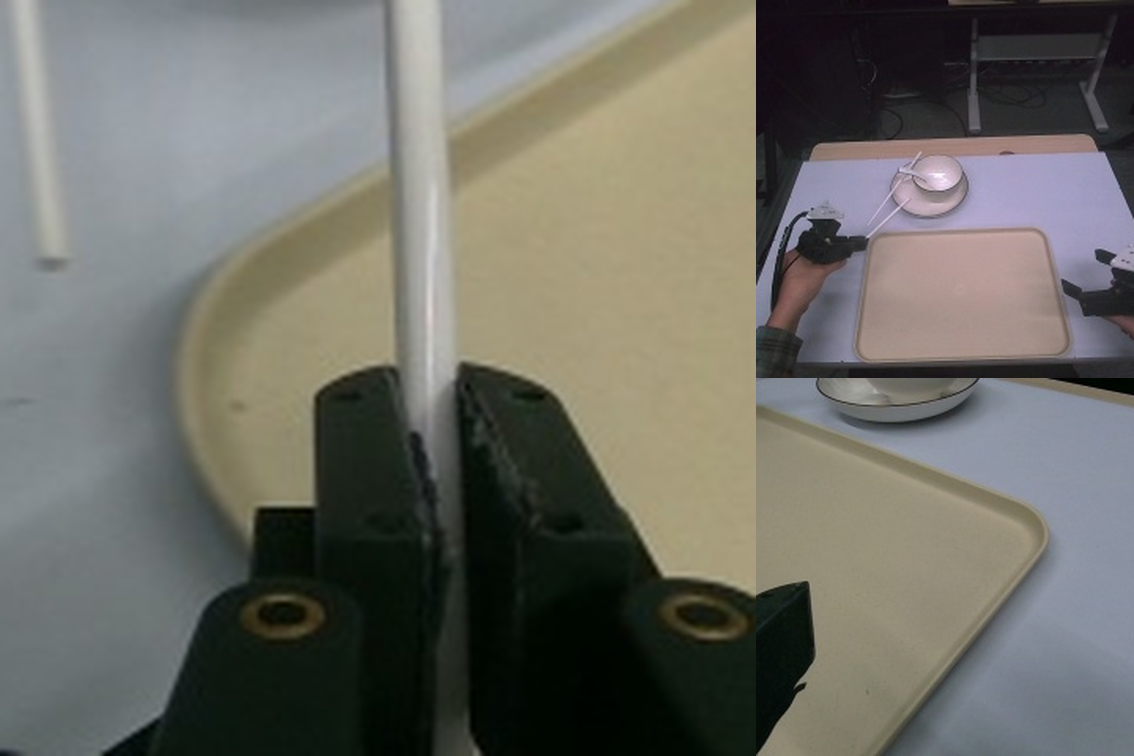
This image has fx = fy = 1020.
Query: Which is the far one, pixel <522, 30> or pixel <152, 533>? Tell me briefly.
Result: Pixel <522, 30> is the more distant one.
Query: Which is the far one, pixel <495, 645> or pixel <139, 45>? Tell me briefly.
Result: Pixel <139, 45> is the more distant one.
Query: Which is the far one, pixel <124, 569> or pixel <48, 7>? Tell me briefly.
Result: Pixel <48, 7> is the more distant one.
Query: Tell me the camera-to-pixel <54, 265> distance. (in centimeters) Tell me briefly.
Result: Maybe 18.1 centimetres.
